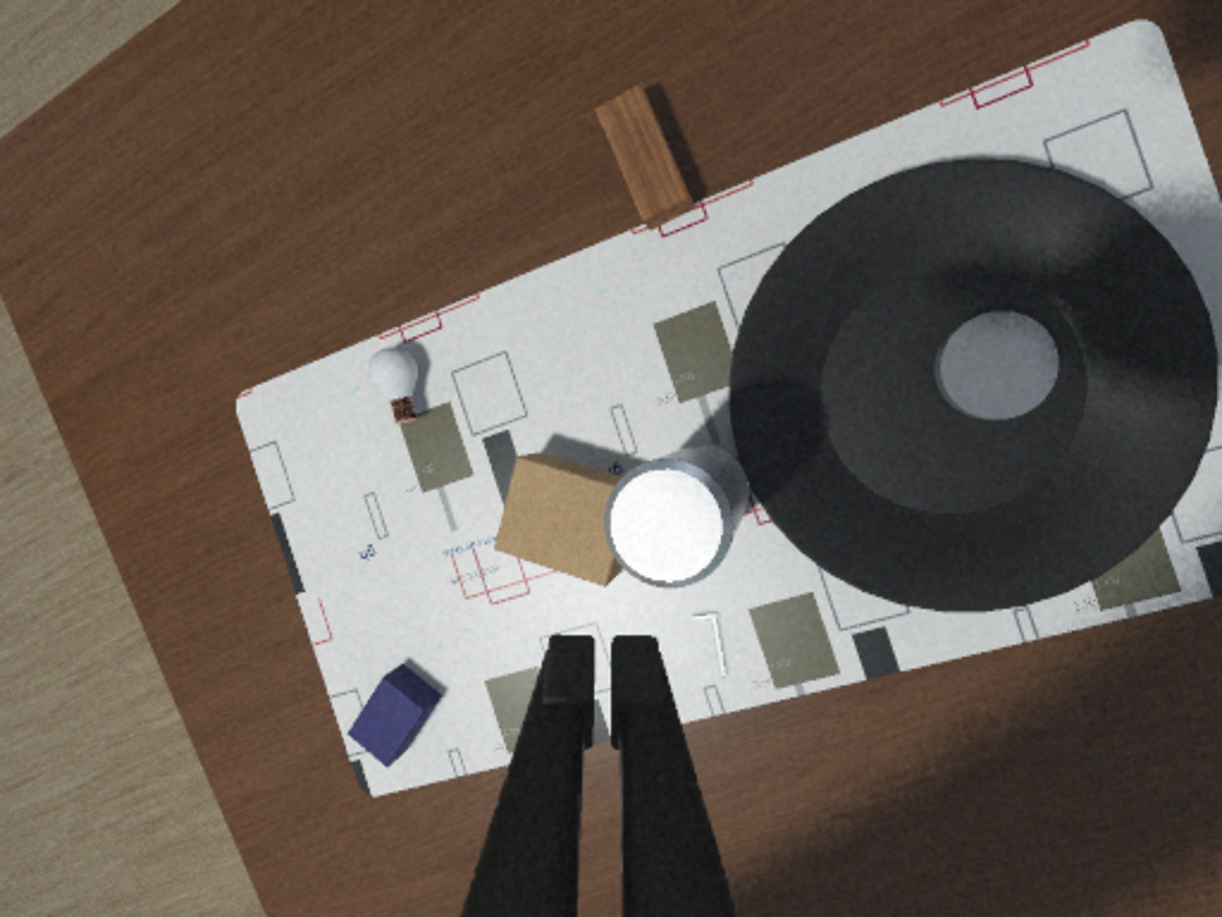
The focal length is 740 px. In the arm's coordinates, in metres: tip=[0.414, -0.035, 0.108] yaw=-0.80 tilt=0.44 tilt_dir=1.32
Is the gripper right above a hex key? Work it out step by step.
Hex key: at (717, 638)
Going straight down, the gripper lands at: (708, 516)
Error right in the picture ≈ -0.006 m
Error up in the picture ≈ -0.090 m
Picture right, in the arm's axes = (cos(yaw), sin(yaw)) = (cos(-0.80), sin(-0.80)) = (0.697, -0.717)
Picture up, in the arm's axes = (-sin(yaw), cos(yaw)) = (0.717, 0.697)
Move = error right × picture right + error up × picture up = -0.006 × (0.697, -0.717) + (-0.090) × (0.717, 0.697) = (-0.069, -0.058) m
Target = tip + move = (0.414, -0.035) + (-0.069, -0.058) = (0.345, -0.093) m
Distance to move = √((-0.069)² + (-0.058)²) = 0.090 m
Lined up (within 0.02 m)? 0.090 ≥ 0.02, so no
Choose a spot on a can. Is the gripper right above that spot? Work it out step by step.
Can: at (676, 514)
Going straight down, the gripper lands at: (708, 516)
Error right in the picture ≈ -0.012 m
Error up in the picture ≈ 0.001 m
Picture right, in the arm's axes = (cos(yaw), sin(yaw)) = (cos(-0.80), sin(-0.80)) = (0.697, -0.717)
Picture up, in the arm's axes = (-sin(yaw), cos(yaw)) = (0.717, 0.697)
Move = error right × picture right + error up × picture up = -0.012 × (0.697, -0.717) + 0.001 × (0.717, 0.697) = (-0.008, 0.009) m
Target = tip + move = (0.414, -0.035) + (-0.008, 0.009) = (0.406, -0.026) m
Distance to move = √((-0.008)² + 0.009²) = 0.012 m
Lined up (within 0.02 m)? 0.012 < 0.02, so yes
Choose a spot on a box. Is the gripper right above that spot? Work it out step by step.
Box: at (559, 517)
Going straight down, the gripper lands at: (708, 516)
Error right in the picture ≈ -0.090 m
Error up in the picture ≈ -0.018 m
Picture right, in the arm's axes = (cos(yaw), sin(yaw)) = (cos(-0.80), sin(-0.80)) = (0.697, -0.717)
Picture up, in the arm's axes = (-sin(yaw), cos(yaw)) = (0.717, 0.697)
Move = error right × picture right + error up × picture up = -0.090 × (0.697, -0.717) + (-0.018) × (0.717, 0.697) = (-0.076, 0.052) m
Target = tip + move = (0.414, -0.035) + (-0.076, 0.052) = (0.338, 0.017) m
Distance to move = √((-0.076)² + 0.052²) = 0.092 m
Lined up (within 0.02 m)? 0.092 ≥ 0.02, so no
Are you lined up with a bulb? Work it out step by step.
Bulb: at (395, 380)
Going straight down, the gripper lands at: (708, 516)
Error right in the picture ≈ -0.197 m
Error up in the picture ≈ 0.057 m
Picture right, in the arm's axes = (cos(yaw), sin(yaw)) = (cos(-0.80), sin(-0.80)) = (0.697, -0.717)
Picture up, in the arm's axes = (-sin(yaw), cos(yaw)) = (0.717, 0.697)
Move = error right × picture right + error up × picture up = -0.197 × (0.697, -0.717) + 0.057 × (0.717, 0.697) = (-0.096, 0.181) m
Target = tip + move = (0.414, -0.035) + (-0.096, 0.181) = (0.318, 0.146) m
Distance to move = √((-0.096)² + 0.181²) = 0.205 m
Lined up (within 0.02 m)? 0.205 ≥ 0.02, so no
